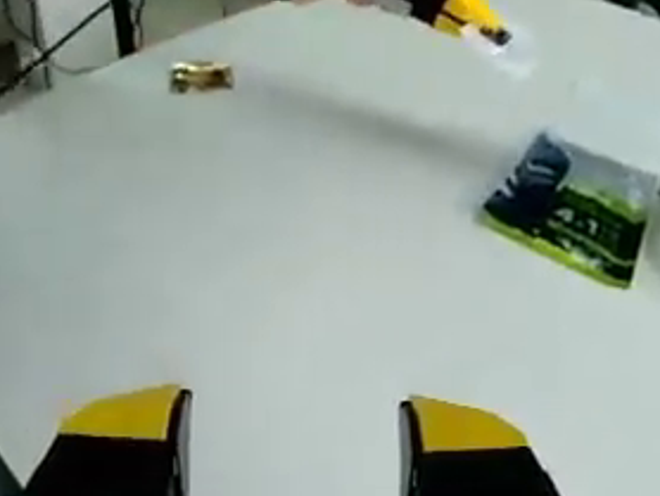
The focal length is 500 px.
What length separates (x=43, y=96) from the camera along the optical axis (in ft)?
1.43

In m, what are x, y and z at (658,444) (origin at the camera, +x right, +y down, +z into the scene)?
(0.167, 0.108, 0.203)

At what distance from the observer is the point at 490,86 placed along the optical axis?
19.00 inches

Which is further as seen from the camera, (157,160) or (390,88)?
(390,88)

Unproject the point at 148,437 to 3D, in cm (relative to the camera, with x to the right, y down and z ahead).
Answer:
(-3.4, 3.8, 8.8)

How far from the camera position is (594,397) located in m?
0.23

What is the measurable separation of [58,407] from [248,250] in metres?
0.14

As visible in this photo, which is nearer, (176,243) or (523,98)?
(176,243)

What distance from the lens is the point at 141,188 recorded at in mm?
336

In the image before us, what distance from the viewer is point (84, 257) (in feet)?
0.93

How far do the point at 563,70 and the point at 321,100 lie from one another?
1.040 feet

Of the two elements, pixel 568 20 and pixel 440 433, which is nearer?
pixel 440 433

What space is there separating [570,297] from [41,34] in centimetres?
192.3

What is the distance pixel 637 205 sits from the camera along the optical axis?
33.7cm

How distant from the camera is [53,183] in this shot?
33.5cm

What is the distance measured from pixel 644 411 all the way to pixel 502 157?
0.23 m

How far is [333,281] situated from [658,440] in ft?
0.67

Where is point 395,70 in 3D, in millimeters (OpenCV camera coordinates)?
(71, -185, 501)

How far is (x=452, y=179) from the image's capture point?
36.0 cm

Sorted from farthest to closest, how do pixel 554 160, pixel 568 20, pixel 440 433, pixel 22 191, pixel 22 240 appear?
pixel 568 20
pixel 554 160
pixel 22 191
pixel 22 240
pixel 440 433

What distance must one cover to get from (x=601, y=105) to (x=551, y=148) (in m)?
0.15

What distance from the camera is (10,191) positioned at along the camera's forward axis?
0.32 m

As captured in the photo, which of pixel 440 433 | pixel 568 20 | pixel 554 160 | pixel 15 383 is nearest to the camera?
pixel 440 433
